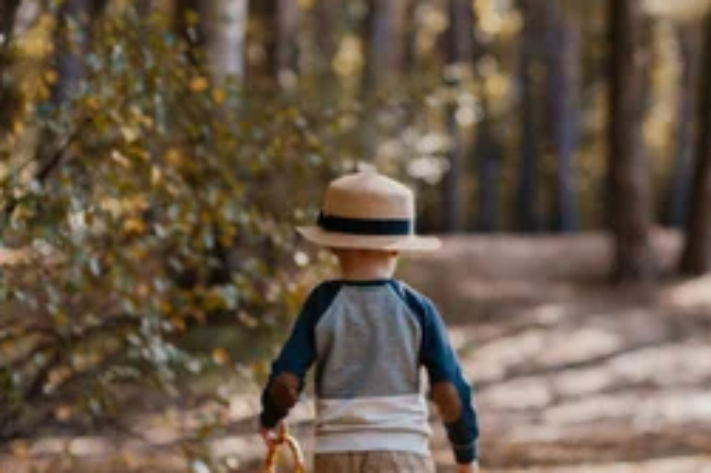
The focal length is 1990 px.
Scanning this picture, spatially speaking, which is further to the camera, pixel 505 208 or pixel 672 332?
pixel 505 208

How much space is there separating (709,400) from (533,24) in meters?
23.4

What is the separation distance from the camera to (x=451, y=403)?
21.5 ft

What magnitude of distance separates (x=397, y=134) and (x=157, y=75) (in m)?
12.8

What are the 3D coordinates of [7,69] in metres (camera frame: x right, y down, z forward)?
(-1.53, -0.73, 8.87)

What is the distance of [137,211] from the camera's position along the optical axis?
8858 mm

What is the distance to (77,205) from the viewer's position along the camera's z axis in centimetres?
838

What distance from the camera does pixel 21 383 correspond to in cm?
941

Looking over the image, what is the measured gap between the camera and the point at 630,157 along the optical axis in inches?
905

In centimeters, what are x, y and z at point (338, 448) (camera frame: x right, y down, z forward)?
(-5, 69, 650)

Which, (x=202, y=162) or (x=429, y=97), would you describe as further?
(x=429, y=97)

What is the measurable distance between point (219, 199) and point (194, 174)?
0.46 m

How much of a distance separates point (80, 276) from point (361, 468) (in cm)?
235

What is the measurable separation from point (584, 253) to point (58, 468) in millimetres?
14329

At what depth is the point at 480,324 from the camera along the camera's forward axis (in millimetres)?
21809

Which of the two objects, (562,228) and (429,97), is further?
(562,228)

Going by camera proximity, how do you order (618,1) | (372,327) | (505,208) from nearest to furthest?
(372,327)
(618,1)
(505,208)

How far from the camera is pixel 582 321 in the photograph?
21.7 m

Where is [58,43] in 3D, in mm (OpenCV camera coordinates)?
(-1382, -897, 9391)

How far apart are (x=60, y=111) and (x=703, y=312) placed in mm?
14829

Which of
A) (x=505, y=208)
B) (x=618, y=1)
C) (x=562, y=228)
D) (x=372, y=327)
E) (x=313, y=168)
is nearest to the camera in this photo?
(x=372, y=327)

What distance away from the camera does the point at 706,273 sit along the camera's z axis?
23.8 metres

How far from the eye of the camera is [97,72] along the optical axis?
850cm
